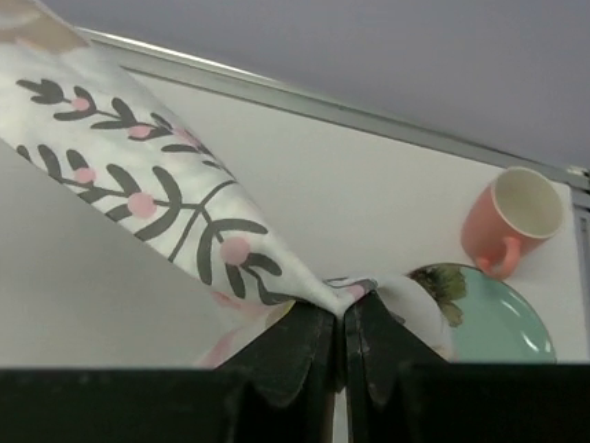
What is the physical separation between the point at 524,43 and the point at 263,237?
0.53 m

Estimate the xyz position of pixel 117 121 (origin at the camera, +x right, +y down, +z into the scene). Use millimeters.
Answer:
(-46, -26, 145)

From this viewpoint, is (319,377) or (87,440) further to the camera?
(319,377)

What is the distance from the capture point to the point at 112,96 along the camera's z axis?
0.15 metres

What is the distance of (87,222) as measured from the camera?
0.55 metres

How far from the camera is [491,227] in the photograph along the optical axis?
54.0 centimetres

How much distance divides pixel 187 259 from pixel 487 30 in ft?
1.68

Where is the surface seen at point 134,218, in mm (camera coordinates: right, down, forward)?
(-40, -1, 139)

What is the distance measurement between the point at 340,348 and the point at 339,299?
0.03 metres

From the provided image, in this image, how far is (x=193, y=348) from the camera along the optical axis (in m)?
0.51

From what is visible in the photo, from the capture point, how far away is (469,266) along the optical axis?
577 mm

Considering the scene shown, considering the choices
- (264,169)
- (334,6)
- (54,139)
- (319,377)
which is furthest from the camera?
(264,169)

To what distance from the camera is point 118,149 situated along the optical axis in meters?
0.14

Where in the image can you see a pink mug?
(516, 218)

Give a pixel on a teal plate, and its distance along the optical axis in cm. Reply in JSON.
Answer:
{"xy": [502, 328], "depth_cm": 56.8}

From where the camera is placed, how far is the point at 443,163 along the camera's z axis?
66.0 cm

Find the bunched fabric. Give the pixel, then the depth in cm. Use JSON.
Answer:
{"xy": [138, 169], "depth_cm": 14.1}

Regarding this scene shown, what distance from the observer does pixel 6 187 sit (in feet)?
1.81

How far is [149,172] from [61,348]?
1.328 ft

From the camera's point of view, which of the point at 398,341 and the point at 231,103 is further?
the point at 231,103
